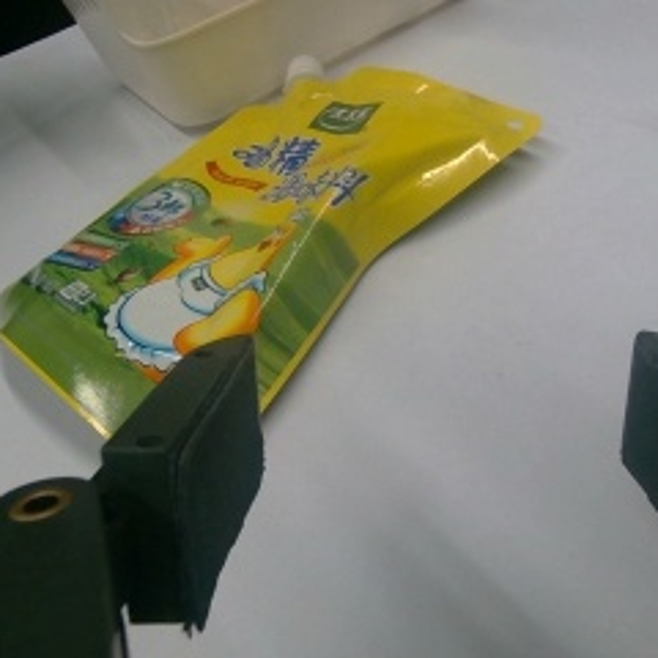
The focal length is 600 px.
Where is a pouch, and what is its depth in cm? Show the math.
Position in the image: (264, 228)
Edges: (66, 402), (465, 94)
Apparent size = √((465 − 66)² + (402 − 94)²) = 504 px
Physical size ≈ 19.3 cm
Distance = focal length × physical size / apparent size = 600 × 19.3 / 504 = 23.0 cm
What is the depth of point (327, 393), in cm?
18.7
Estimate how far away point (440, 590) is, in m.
0.143
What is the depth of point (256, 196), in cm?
24.5
